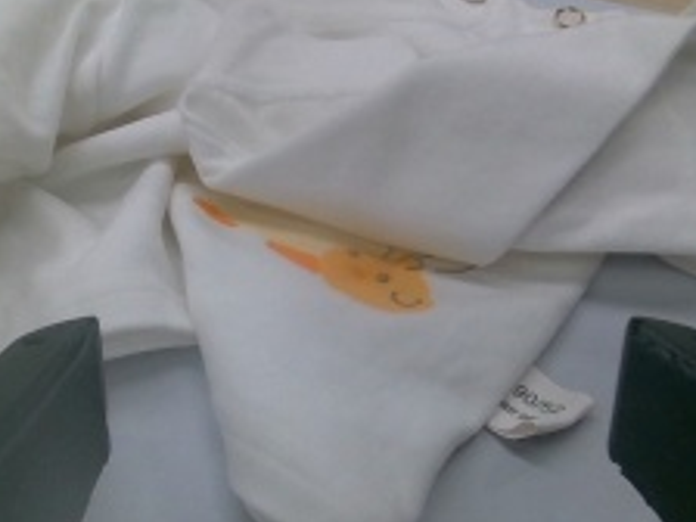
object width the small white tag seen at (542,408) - 1.5 cm
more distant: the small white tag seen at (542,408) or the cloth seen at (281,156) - The cloth
